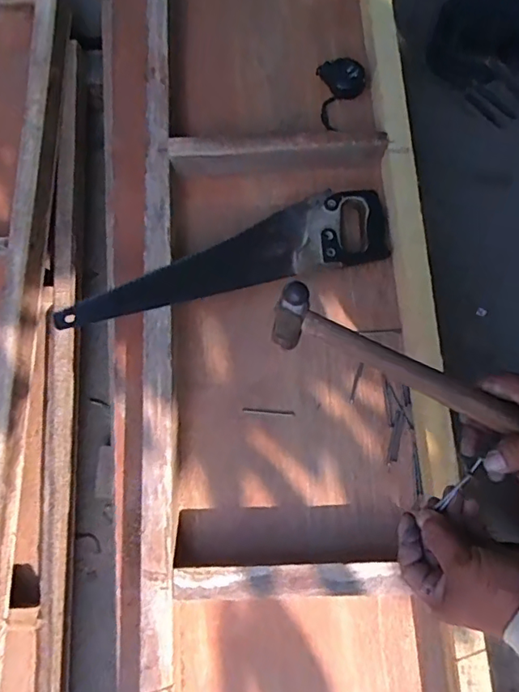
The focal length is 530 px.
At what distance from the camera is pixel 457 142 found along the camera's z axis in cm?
126.5

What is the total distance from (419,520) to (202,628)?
0.363 m

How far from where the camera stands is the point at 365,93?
86.1 cm

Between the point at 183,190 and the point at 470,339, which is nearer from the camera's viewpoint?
the point at 183,190

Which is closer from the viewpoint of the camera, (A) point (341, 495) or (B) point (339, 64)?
(A) point (341, 495)

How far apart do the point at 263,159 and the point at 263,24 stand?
29.3 cm

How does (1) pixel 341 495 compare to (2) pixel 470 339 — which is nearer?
(1) pixel 341 495

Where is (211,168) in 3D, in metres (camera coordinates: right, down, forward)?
(-0.072, -0.269, 0.806)

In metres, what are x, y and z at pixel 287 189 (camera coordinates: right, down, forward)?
(0.044, -0.245, 0.832)

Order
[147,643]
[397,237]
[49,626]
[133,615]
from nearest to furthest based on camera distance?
[147,643], [133,615], [397,237], [49,626]

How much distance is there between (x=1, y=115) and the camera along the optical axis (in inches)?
44.37

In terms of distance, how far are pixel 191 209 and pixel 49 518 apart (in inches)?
24.11

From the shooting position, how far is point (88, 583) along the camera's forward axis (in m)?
1.030

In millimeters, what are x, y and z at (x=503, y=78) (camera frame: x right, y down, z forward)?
(591, -650, 1286)

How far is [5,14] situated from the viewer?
1135 millimetres

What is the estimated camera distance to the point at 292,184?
0.827 meters

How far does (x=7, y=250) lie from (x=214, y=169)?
1.542 ft

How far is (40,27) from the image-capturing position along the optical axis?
1.120 meters

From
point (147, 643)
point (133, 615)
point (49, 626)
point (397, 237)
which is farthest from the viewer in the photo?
point (49, 626)

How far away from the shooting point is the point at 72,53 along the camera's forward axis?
119.8 centimetres

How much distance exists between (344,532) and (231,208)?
510 millimetres

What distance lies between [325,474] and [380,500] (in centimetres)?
7.9

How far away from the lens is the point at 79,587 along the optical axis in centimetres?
101.6
